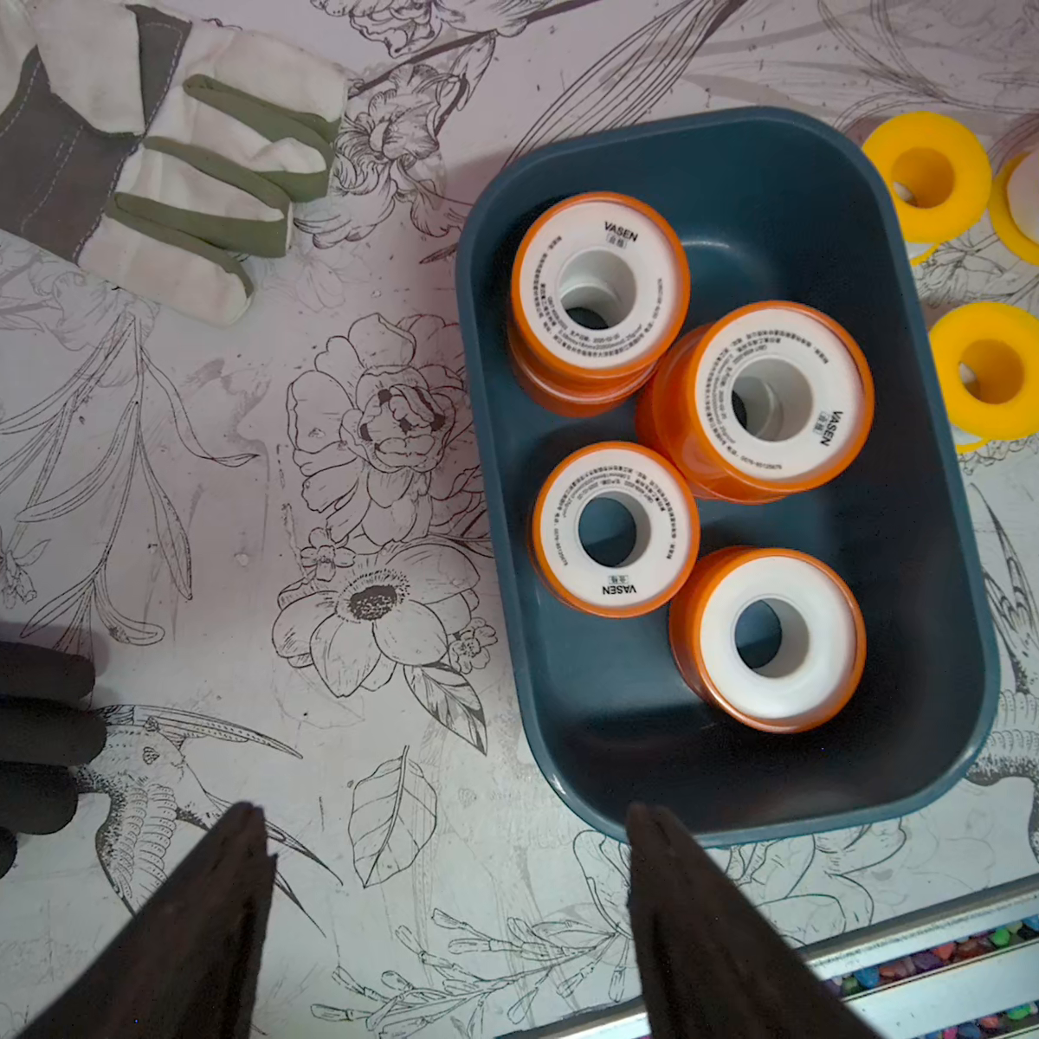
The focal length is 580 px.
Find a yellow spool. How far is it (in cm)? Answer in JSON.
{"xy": [990, 340], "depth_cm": 25.5}
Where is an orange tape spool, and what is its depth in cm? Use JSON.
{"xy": [758, 398], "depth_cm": 25.3}
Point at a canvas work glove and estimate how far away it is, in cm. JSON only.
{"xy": [129, 132], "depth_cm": 29.8}
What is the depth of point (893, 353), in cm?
22.2
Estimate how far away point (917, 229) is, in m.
0.260
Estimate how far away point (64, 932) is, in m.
0.270
